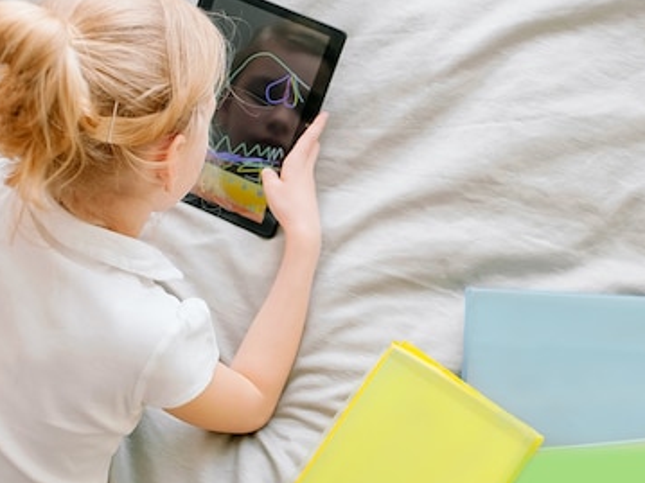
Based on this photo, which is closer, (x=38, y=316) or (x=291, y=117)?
(x=38, y=316)

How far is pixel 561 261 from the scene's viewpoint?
0.97m

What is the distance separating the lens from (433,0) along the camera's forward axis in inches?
41.4

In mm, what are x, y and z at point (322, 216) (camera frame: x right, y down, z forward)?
(0, -24, 1034)

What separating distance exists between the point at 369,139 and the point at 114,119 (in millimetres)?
344

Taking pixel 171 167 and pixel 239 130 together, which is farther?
pixel 239 130

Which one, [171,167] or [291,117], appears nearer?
[171,167]

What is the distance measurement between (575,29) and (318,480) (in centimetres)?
48

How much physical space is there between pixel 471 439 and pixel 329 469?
0.41 feet

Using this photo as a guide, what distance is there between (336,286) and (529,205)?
19 centimetres

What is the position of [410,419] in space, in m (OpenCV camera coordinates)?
(0.08, 0.15, 0.93)

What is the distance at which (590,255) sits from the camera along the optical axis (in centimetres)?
97

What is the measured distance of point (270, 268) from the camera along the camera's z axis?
102cm

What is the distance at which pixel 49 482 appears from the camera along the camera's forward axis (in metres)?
0.88

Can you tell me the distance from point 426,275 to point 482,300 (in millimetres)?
61

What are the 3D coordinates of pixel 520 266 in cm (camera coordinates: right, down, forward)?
(18, 2, 98)

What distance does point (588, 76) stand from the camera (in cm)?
100

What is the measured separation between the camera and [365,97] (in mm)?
1051

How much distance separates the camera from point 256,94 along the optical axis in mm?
1065

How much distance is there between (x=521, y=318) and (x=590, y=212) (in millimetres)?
119

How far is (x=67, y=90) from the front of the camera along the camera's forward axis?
2.37 feet
